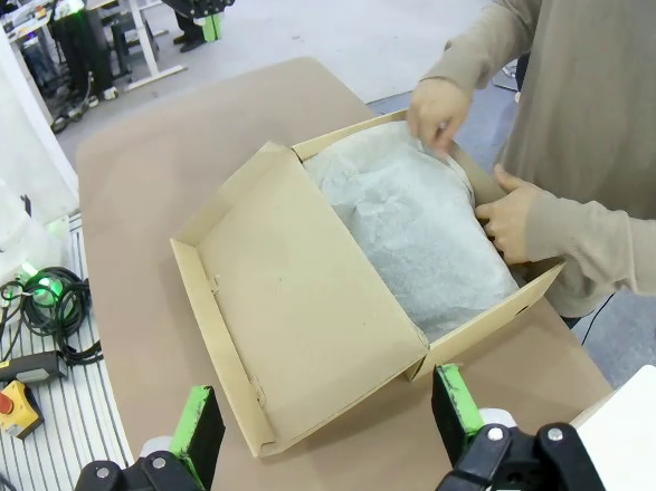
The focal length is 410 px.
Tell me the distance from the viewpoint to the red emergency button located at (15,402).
19.6in

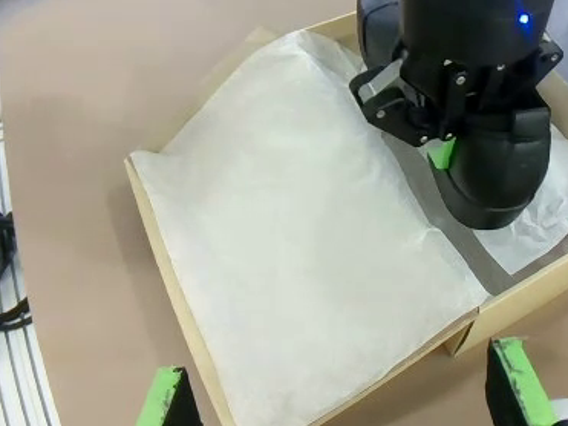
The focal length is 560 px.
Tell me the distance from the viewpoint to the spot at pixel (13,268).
28.5in

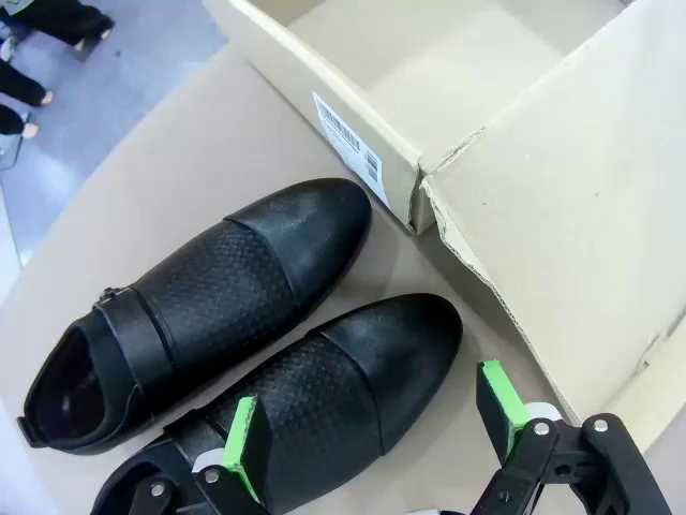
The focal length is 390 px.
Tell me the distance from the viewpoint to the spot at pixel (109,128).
51.8in

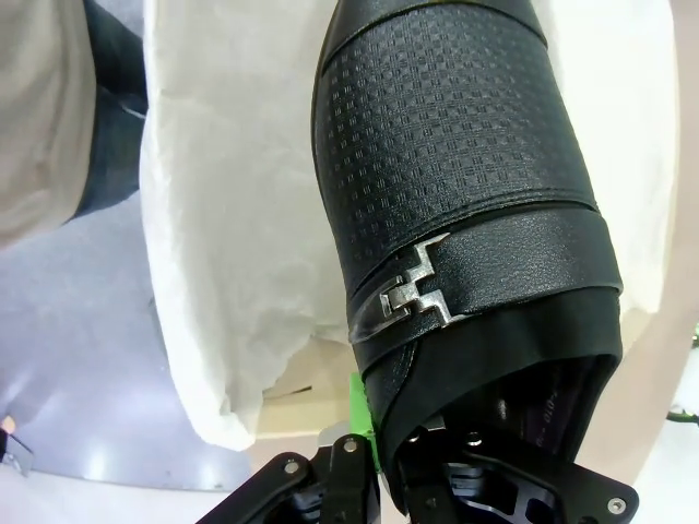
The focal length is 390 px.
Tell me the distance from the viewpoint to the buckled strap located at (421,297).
3.7in

